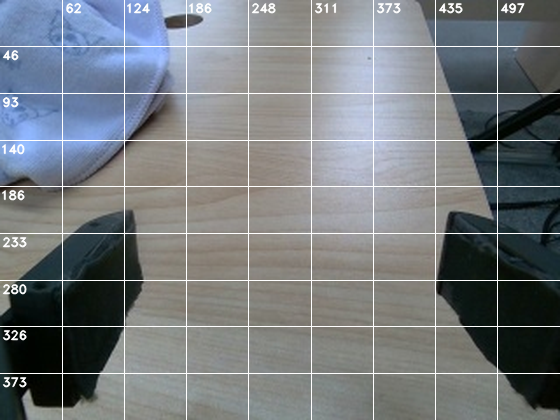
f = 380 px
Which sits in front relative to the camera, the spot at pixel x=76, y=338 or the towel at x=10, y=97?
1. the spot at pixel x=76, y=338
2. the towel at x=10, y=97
1
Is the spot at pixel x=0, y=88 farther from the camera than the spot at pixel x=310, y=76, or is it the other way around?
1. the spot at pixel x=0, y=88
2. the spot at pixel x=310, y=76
2
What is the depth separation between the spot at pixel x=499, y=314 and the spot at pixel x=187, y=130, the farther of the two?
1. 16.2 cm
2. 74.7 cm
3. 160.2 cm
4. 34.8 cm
1
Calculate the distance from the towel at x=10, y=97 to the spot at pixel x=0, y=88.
0.7 cm
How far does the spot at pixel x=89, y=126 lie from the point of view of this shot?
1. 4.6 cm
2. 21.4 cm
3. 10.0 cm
2
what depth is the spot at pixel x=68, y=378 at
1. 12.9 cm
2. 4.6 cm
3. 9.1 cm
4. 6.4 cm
4
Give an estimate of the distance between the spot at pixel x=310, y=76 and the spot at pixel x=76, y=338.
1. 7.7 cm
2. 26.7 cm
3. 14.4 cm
2
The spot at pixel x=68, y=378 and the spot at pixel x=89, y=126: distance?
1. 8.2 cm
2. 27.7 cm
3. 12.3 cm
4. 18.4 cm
4
